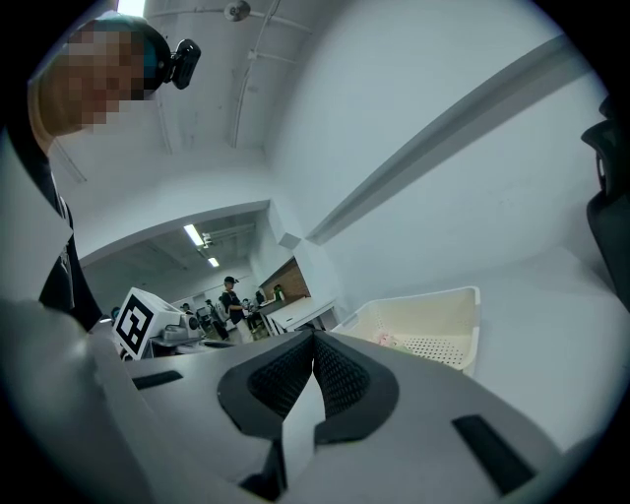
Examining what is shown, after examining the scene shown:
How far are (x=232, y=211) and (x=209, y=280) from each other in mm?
4872

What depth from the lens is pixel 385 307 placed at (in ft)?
1.57

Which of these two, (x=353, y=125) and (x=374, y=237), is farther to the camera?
(x=374, y=237)

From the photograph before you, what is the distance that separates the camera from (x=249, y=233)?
4.47 m

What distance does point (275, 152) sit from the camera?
1.69 metres

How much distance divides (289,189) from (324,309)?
1403mm

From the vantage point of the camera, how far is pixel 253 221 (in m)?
3.74

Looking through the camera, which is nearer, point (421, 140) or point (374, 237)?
point (421, 140)

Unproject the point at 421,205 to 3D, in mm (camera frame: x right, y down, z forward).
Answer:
(655, -303, 774)

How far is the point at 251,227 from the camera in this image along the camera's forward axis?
12.427 ft

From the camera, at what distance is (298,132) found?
1.24 metres

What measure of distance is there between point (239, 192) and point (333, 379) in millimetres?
2036

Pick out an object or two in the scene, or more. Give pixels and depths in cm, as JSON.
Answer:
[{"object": "basket", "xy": [434, 316], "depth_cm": 33.7}]

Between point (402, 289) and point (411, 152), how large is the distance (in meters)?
0.96

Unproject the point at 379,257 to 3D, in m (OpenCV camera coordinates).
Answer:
(0.524, 0.022, 1.152)

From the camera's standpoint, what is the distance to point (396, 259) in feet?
3.37

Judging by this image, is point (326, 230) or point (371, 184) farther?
point (326, 230)

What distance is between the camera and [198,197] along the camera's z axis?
1437 millimetres
